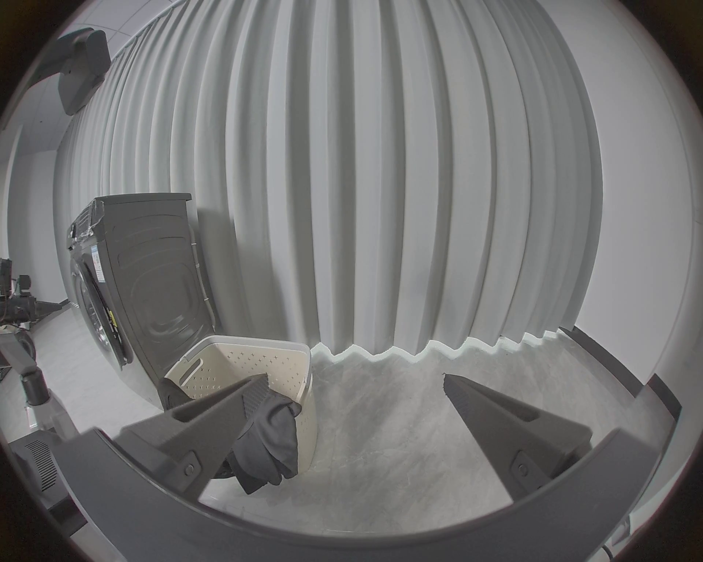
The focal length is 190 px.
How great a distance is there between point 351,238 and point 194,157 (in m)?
0.83

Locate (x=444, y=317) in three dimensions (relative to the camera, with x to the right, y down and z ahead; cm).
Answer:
(46.7, 18.4, 89.9)

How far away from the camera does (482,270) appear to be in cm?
75.8

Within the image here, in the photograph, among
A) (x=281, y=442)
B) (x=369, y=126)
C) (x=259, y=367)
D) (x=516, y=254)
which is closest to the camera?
(x=281, y=442)

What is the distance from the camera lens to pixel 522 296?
80.1 cm

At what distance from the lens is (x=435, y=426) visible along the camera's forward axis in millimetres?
549

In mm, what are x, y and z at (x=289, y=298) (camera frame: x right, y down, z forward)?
(-283, 79, 844)

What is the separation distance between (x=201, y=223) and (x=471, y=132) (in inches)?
48.70

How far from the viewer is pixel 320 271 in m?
0.83

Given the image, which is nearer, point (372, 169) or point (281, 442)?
point (281, 442)

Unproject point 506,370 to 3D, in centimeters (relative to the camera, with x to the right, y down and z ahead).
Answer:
(77.7, 44.9, 73.6)

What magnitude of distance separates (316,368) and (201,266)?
0.73 meters

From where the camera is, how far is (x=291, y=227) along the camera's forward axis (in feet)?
2.38

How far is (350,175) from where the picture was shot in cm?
70.2

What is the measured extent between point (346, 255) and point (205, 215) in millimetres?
681

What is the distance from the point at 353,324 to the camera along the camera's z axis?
937 millimetres

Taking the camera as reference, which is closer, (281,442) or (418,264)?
(281,442)

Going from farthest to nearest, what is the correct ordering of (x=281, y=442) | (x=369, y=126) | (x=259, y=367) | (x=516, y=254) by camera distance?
1. (x=516, y=254)
2. (x=369, y=126)
3. (x=259, y=367)
4. (x=281, y=442)

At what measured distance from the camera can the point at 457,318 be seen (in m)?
0.86

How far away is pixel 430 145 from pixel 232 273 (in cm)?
104.9

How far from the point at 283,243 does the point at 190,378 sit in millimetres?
595

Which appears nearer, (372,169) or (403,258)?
(372,169)

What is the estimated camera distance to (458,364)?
0.84 metres
